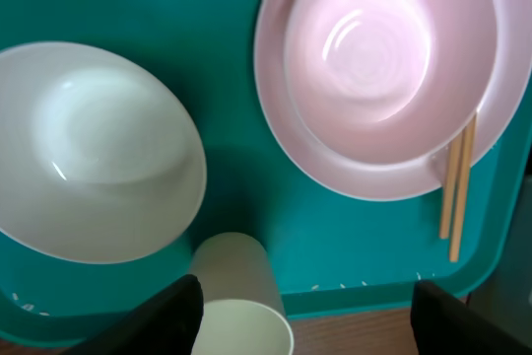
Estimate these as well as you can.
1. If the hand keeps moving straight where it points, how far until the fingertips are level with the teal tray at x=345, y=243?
14.6cm
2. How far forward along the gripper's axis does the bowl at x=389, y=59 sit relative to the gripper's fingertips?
15.8cm
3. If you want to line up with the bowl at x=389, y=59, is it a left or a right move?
right
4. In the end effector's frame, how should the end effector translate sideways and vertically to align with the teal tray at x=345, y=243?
right: 3.1cm, down: 9.4cm
